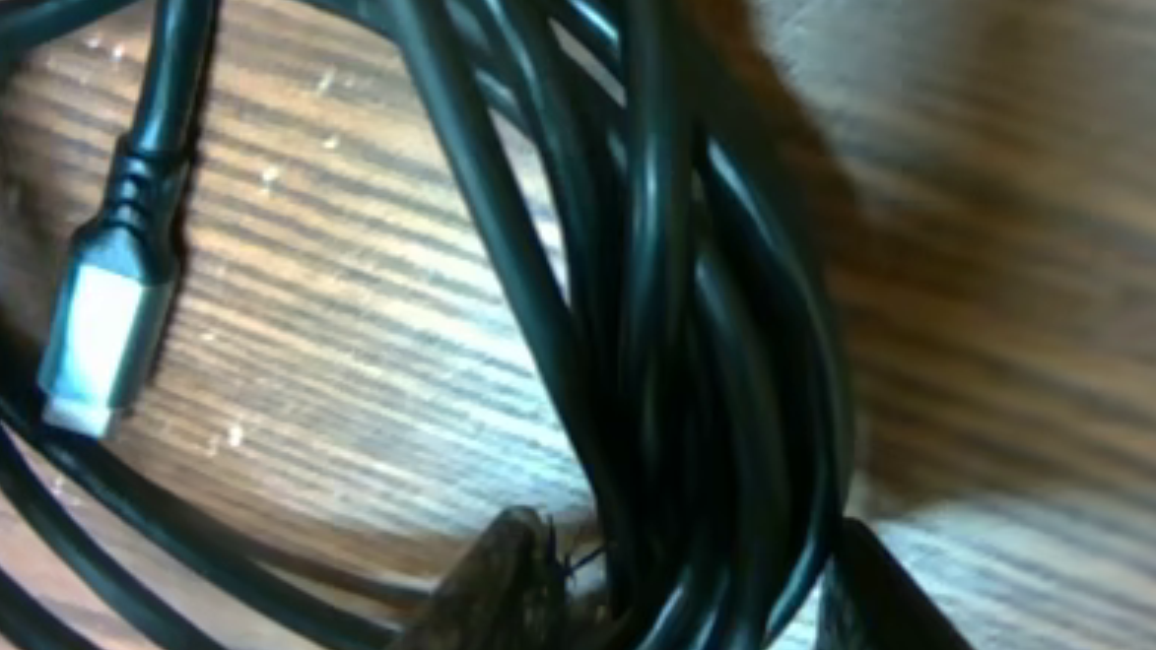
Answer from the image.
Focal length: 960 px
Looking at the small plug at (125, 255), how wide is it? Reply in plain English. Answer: Side to side, the width of the small plug at (125, 255) is about 0.012 m.
